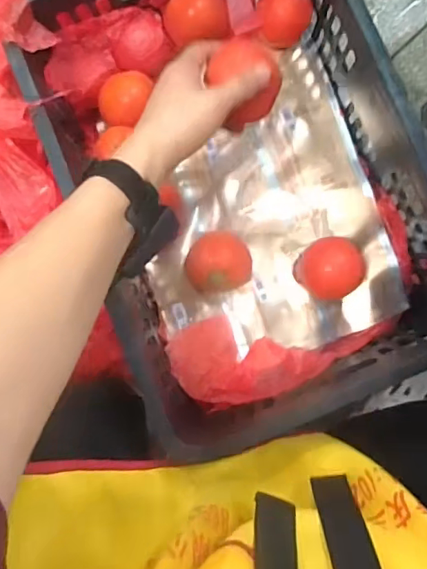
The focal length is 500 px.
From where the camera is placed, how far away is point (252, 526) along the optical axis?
0.40 meters

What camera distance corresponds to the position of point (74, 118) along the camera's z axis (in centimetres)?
58.1

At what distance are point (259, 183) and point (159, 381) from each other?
0.870 ft

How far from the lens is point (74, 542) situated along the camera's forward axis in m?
0.39

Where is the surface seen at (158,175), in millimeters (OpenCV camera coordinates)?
(-43, -86, 388)

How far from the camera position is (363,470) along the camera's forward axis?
45.0 centimetres

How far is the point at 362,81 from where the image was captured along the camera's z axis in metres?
0.51

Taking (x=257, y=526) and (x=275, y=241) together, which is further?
(x=275, y=241)

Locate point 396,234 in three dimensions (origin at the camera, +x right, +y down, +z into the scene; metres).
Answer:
(0.218, -0.060, 0.589)

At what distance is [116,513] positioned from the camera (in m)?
0.43

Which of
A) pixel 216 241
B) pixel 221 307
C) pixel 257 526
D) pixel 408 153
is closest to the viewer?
pixel 257 526

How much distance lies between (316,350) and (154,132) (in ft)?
1.06

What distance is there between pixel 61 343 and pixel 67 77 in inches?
14.49

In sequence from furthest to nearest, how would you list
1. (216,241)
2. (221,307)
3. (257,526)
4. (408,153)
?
(221,307) → (216,241) → (408,153) → (257,526)

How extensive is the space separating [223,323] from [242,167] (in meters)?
0.19

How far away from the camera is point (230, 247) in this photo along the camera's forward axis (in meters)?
0.54

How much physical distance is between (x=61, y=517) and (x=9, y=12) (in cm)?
45.8

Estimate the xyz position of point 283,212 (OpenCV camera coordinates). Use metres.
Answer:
(0.086, -0.089, 0.602)

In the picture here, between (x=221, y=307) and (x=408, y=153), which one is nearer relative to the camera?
(x=408, y=153)

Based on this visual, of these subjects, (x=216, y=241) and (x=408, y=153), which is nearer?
(x=408, y=153)

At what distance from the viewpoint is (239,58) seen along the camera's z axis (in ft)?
1.47

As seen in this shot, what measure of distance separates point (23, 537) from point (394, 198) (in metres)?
0.47

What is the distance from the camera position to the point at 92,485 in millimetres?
448
